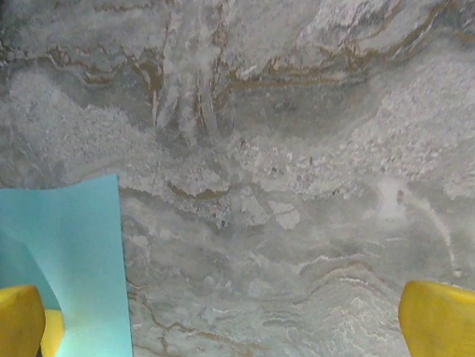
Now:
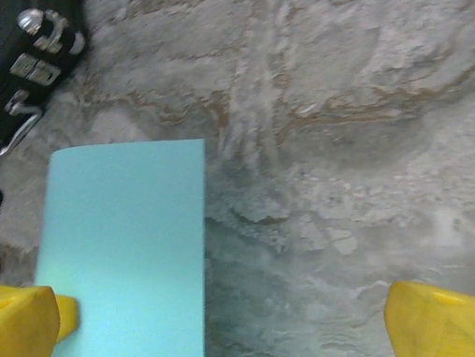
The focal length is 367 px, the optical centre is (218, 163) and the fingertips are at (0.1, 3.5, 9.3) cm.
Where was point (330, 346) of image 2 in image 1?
[272, 323]
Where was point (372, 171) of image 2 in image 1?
[316, 139]
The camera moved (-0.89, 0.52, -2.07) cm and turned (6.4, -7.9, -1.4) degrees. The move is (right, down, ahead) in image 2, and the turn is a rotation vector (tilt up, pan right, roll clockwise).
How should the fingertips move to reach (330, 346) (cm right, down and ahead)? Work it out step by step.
Same point in image 1: (272, 323)
Lens distortion: small
With the camera's turn undone = (272, 323) rotated by (-6.4, 7.9, 1.4) degrees = (325, 383)
Parallax in y = 383 - 346 = 37 px
Pixels from centre = 383 - 163 = 220 px
Depth = (focal length * move down - pixels from centre * move ahead) / parallax = (367 * 0.52 - 220 * (-2.07)) / 37 = (190.84 - (-455.4)) / 37 = 646.24 / 37 = 17.5 cm
Right of the camera = (x - centre x) * depth / focal length = (330 - 218) * 17.5 / 367 = 5.3 cm
Down from the camera = (y - centre y) * depth / focal length = (346 - 163) * 17.5 / 367 = 8.7 cm
Offset = (right, down, depth) - fingertips = (5.3, 8.7, 17.5) - (0.1, 3.5, 9.3) = (5.2, 5.2, 8.2) cm
Would closing now pinch that exact spot? no
